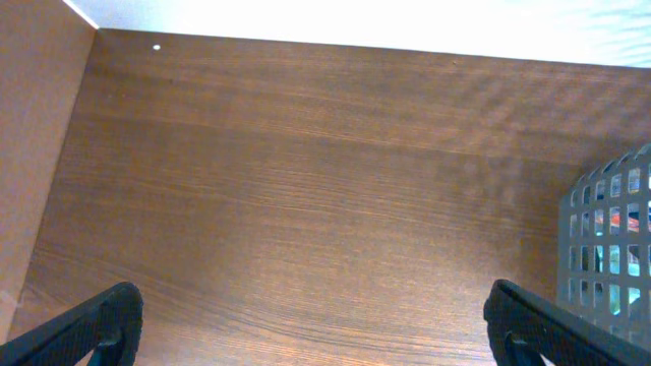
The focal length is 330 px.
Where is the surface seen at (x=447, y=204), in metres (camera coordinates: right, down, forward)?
(0.160, 0.028, 0.439)

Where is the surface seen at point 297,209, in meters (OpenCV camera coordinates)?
(-0.040, 0.036, 0.455)

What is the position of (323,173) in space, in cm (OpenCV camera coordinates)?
(-0.4, -1.5, 46.2)

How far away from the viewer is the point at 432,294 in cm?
41.8

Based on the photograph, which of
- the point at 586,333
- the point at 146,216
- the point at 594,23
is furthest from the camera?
the point at 146,216

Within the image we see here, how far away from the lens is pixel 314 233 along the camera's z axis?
446mm

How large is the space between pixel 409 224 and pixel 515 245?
136mm

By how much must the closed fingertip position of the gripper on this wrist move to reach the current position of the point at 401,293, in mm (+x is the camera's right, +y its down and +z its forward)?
(96, 106, 327)

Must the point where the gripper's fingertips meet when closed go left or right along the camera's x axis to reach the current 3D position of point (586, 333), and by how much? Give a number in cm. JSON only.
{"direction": "right", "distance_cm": 5.1}

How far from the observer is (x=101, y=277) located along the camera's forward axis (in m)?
0.459

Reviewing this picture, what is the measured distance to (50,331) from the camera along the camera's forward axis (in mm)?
65

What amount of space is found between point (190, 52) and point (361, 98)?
28.1 centimetres

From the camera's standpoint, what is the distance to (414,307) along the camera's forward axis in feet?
1.368

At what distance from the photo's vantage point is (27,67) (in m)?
0.448

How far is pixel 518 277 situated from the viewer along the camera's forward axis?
414 mm

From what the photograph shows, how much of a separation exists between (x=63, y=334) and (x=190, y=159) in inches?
17.74

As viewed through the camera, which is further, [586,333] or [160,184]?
[160,184]

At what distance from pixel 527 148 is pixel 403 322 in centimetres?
28.5

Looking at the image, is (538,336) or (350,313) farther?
(350,313)

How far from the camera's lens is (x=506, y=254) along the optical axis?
42.0 cm

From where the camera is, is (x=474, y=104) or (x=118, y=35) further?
(x=118, y=35)

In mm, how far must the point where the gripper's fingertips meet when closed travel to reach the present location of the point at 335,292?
351

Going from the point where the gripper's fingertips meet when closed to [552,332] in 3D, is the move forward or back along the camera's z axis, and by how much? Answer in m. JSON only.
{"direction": "back", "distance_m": 0.031}

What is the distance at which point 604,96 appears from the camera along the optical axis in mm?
450

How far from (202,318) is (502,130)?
1.572 feet

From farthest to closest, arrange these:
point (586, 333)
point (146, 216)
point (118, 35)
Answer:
point (118, 35)
point (146, 216)
point (586, 333)

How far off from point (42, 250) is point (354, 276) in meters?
0.451
